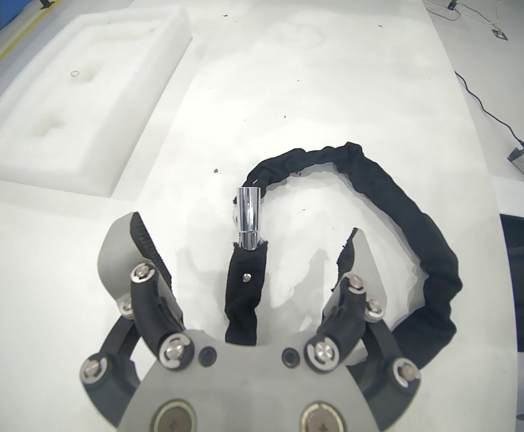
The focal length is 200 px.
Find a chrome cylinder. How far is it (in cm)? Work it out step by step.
Location: (248, 197)
Opposite edges: (248, 187), (249, 249)
Apparent span = √((249 - 248)² + (249 - 187)²) = 62 px
Physical span ≈ 4.8 cm
Depth = focal length · physical span / apparent span = 200 · 4.8 / 62 = 15.5 cm
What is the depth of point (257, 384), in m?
0.053
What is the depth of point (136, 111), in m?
0.226
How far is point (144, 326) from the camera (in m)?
0.068
